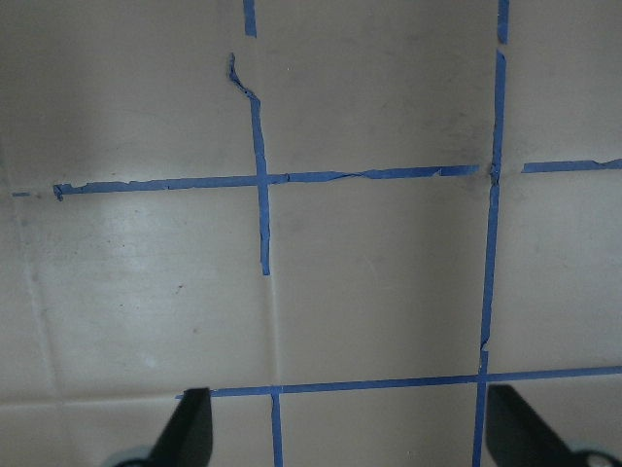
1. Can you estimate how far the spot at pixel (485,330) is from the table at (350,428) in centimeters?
19
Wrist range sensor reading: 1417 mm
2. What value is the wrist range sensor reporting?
1417 mm
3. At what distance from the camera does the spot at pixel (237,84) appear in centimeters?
43
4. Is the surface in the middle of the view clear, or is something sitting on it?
It is clear, with no loose objects sitting on it.
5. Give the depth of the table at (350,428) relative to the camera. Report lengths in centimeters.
52
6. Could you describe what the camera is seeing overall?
The camera looks at a pale greyish-beige surface marked with strips of blue tape that form a rough grid. Some of the strips have gaps or twisted ends, and faint creases run across the surface. Two dark, blurry gripper fingers poke in at the bottom corners.
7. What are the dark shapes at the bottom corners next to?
The pale, taped surface
